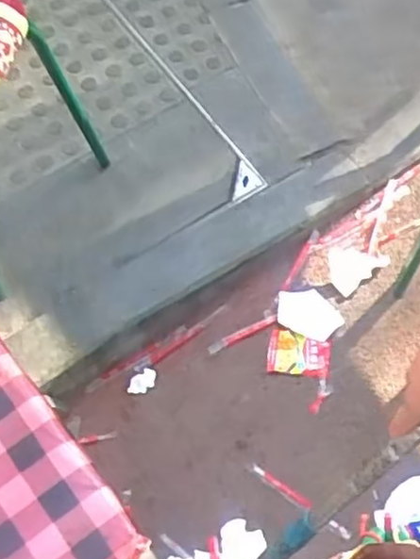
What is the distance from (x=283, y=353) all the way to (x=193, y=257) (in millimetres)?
254

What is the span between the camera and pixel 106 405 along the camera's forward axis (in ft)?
4.253

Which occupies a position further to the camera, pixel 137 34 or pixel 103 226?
pixel 137 34

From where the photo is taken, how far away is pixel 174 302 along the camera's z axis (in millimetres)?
1345

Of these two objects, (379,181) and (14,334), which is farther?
(379,181)

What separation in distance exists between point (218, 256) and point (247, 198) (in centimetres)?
15.3

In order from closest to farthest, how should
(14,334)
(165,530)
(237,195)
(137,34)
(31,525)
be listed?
(31,525) → (165,530) → (14,334) → (237,195) → (137,34)

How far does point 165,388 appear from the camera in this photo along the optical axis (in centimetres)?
134.5

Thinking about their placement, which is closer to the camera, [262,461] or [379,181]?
[262,461]

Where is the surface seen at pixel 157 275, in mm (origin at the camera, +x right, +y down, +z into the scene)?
(-98, -5, 1353)

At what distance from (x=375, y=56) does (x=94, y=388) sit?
955mm

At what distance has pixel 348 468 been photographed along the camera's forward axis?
1.217 meters

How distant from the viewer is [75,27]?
1607 mm

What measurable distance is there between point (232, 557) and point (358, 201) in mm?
767

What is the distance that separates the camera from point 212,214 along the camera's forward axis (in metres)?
1.414

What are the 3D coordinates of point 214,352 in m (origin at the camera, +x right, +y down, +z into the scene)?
(0.010, 0.142, 1.346)

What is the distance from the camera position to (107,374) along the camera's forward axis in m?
1.334

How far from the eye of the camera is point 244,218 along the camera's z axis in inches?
55.11

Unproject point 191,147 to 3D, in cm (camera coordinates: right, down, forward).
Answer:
(-3.4, -26.7, 147.0)

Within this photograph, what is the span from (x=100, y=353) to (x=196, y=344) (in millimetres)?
185

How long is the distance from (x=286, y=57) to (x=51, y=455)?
1.266 metres

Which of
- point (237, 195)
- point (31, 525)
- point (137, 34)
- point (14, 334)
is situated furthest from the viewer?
point (137, 34)

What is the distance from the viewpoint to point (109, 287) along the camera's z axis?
1.341 meters
